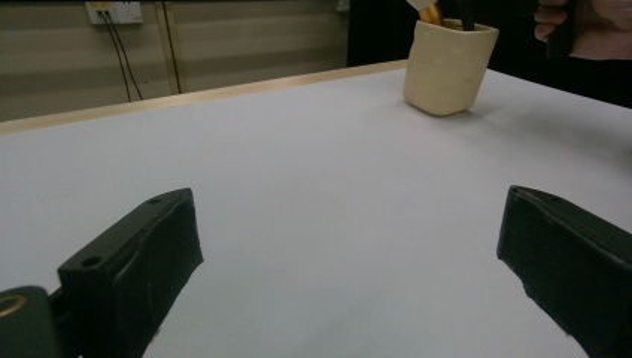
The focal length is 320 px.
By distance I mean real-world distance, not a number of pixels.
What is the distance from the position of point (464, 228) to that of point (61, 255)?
0.286 m

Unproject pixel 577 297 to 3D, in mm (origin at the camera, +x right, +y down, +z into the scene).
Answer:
(57, 26, 70)

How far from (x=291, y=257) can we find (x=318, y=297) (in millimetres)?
36

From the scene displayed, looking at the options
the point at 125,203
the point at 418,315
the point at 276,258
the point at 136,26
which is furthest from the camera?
the point at 136,26

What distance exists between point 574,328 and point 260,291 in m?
0.158

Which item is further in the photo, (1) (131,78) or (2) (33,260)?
(1) (131,78)

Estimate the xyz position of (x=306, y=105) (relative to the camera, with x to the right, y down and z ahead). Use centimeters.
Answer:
(-1.2, -10.0, 43.9)

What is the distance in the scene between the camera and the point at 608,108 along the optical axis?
1.646 feet

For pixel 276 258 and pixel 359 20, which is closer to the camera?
pixel 276 258

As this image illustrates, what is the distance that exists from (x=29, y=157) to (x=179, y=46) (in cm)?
123.5

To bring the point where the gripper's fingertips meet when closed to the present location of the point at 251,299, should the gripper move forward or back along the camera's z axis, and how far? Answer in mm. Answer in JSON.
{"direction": "forward", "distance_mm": 79}

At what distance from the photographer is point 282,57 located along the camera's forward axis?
1.665 m

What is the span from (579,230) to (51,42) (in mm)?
1479

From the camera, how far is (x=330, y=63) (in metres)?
1.864

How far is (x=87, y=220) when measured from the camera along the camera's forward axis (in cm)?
23.6

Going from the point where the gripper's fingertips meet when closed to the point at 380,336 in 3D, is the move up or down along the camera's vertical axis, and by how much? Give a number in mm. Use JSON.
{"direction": "down", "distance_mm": 80}

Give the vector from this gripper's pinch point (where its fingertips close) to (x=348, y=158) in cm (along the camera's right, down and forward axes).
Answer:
(2.3, -2.7, 21.8)

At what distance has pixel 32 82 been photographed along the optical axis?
3.651ft

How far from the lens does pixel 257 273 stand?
0.677 ft

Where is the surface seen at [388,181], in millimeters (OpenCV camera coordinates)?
(68, 2, 301)

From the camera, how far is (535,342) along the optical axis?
0.584 ft

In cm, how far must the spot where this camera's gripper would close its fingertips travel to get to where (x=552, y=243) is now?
5.9

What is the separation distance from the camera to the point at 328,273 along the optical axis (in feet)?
0.688

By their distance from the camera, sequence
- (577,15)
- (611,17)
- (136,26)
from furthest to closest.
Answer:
(136,26) → (577,15) → (611,17)

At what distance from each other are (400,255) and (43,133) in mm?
373

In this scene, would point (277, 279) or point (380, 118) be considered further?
point (380, 118)

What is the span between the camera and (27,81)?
110.3 cm
